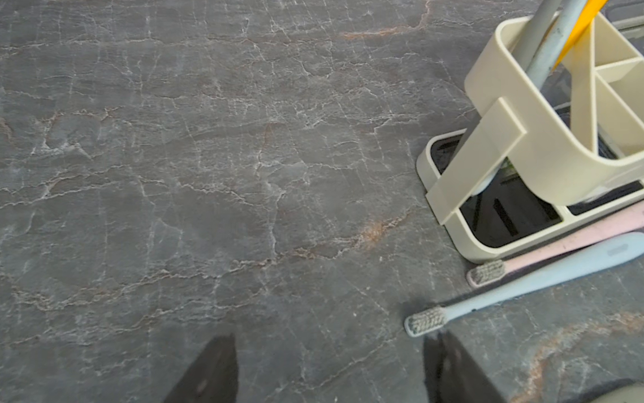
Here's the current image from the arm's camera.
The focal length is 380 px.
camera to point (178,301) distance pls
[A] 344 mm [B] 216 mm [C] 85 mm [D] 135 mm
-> B
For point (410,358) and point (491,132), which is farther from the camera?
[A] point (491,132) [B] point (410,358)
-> B
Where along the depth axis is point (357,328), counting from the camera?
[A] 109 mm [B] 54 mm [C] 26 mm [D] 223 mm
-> D
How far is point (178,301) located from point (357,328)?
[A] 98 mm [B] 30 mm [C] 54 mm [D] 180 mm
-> A
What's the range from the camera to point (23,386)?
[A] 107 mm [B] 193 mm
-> B
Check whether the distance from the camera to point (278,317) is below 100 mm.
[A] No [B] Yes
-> A
